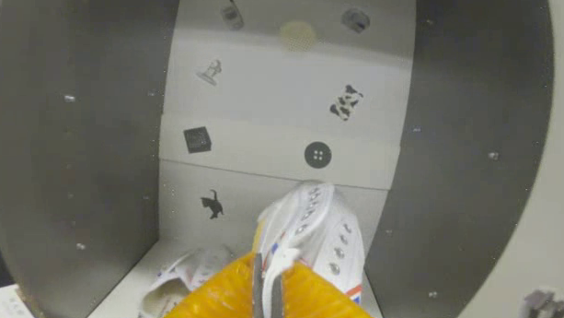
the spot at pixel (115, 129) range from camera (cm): 29.1
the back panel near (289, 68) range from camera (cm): 40.4
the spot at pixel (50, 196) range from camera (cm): 19.6
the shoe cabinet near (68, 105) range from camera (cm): 20.4
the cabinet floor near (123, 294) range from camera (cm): 30.7
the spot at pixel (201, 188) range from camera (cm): 44.0
